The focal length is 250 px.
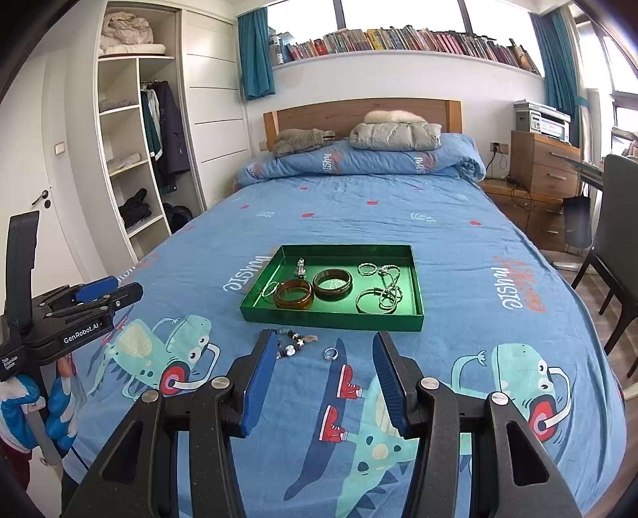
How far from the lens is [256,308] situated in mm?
392

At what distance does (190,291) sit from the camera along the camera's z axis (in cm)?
52.1

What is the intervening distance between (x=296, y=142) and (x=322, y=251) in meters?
1.149

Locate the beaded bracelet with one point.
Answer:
(296, 343)

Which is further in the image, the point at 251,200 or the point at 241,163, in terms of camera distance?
the point at 241,163

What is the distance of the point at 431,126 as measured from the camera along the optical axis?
3.827ft

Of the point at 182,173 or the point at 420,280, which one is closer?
the point at 420,280

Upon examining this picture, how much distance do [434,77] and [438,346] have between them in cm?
193.4

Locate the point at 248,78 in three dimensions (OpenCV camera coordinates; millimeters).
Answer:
(-633, -1605, 1501)

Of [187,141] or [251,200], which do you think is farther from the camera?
[187,141]

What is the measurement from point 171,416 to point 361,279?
437mm

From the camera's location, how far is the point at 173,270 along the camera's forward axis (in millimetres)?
626

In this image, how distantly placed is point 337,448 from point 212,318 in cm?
32.7

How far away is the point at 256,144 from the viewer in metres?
1.954

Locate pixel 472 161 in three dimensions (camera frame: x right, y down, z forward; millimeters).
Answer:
(858, -640, 1140)

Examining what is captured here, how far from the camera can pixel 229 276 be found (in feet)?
1.801

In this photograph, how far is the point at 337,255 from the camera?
1.818 feet

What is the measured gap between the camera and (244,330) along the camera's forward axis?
0.399 metres

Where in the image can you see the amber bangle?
[292, 293]
